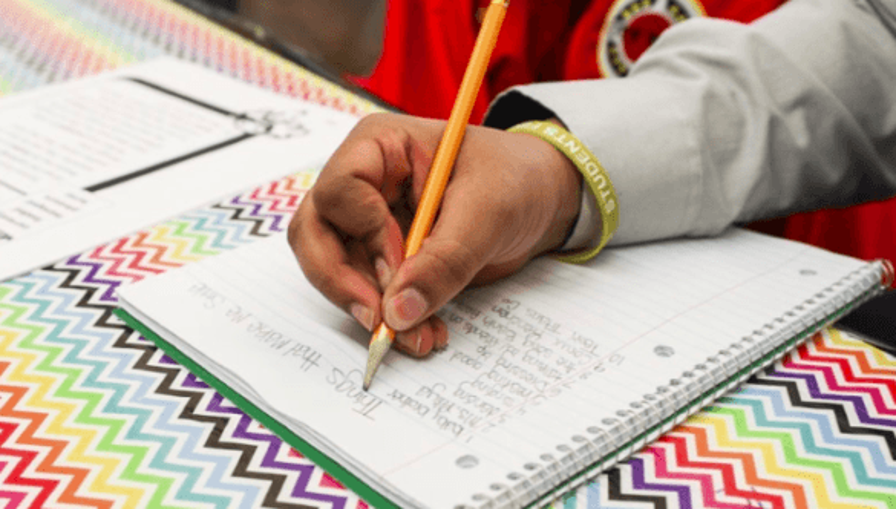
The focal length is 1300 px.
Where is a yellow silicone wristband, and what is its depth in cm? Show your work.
Pixel: (590, 178)
Endpoints: (552, 123), (608, 241)
Apparent size = sqrt((608 - 552)**2 + (241 - 123)**2) = 131 px
True size ~ 5.0 cm
Distance from the camera = focal length * true size / apparent size = 1300 * 5.0 / 131 = 49.6 cm
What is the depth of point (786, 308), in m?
0.46
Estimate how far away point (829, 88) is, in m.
0.54
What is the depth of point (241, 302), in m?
0.46
